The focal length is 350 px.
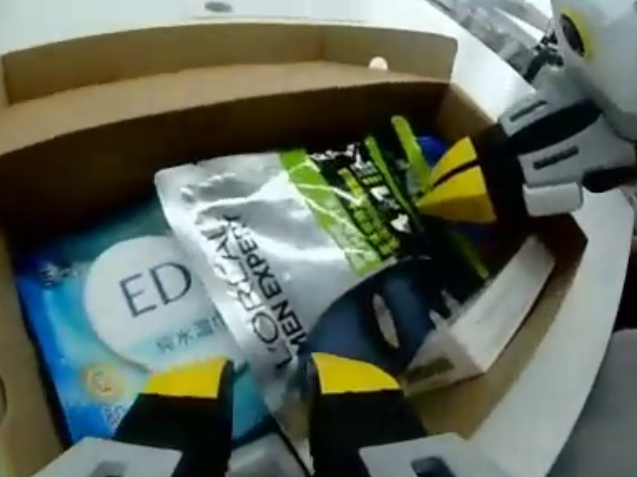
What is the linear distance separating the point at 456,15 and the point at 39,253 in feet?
15.921

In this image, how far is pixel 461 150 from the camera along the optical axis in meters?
0.193

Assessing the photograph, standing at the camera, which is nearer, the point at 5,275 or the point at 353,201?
the point at 5,275

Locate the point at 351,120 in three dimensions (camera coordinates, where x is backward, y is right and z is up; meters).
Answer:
(-0.193, 0.020, 0.067)

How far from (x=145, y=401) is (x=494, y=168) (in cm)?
18.5

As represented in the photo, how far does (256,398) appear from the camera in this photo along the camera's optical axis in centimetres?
12.9

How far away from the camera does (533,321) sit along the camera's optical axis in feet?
0.502

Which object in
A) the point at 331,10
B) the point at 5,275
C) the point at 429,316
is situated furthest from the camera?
the point at 331,10

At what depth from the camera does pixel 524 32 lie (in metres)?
1.651

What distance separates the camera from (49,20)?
0.260 meters

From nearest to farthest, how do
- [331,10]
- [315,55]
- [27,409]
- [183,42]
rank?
[27,409] → [183,42] → [315,55] → [331,10]

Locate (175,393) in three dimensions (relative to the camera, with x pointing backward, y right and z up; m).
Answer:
(-0.085, -0.038, -0.044)

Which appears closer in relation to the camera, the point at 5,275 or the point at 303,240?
the point at 5,275

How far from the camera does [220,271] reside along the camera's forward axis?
133 millimetres

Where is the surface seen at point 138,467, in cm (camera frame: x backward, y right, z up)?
(-5.3, -3.4, -4.8)

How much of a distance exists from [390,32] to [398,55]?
0.025m

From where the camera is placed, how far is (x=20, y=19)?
0.247 meters

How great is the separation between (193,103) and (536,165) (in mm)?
167

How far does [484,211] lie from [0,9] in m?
0.596

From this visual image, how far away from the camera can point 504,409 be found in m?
0.202

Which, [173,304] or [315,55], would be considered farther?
[315,55]

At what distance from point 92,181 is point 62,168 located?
1.5 cm

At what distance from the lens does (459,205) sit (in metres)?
0.182
